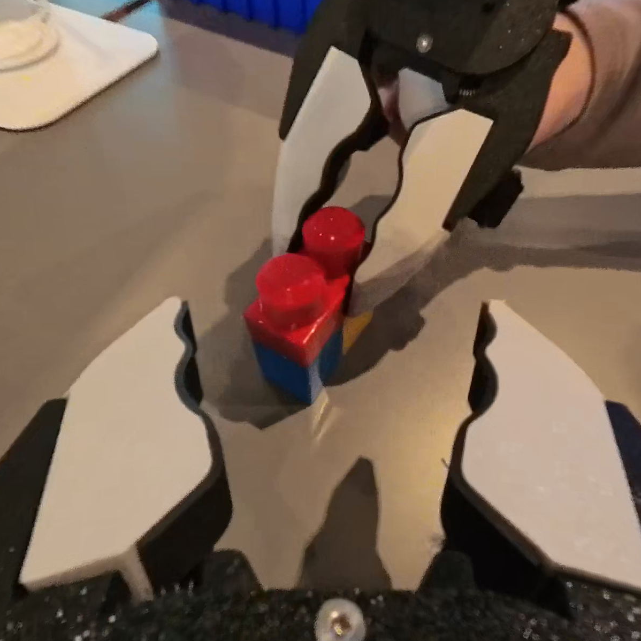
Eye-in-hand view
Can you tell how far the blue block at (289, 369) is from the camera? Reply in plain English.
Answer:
The distance from the camera to the blue block at (289, 369) comes out to 19.6 centimeters.
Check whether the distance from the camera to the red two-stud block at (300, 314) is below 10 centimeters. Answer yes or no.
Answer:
No.
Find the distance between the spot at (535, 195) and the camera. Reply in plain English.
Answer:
The distance between the lens and the spot at (535, 195) is 30.6 centimeters.
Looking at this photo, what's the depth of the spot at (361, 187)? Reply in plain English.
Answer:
The camera sees the spot at (361, 187) at a depth of 31.0 centimeters.
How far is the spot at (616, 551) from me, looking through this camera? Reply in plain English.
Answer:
From the look of it, the spot at (616, 551) is 5.9 centimeters from the camera.
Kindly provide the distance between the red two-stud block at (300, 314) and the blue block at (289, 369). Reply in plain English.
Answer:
A string stretched from the red two-stud block at (300, 314) to the blue block at (289, 369) would measure 4.0 centimeters.
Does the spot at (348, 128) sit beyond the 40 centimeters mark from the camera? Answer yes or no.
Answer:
No.
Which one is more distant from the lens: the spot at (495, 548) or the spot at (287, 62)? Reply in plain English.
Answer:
As for the spot at (495, 548) and the spot at (287, 62), the farther away is the spot at (287, 62).
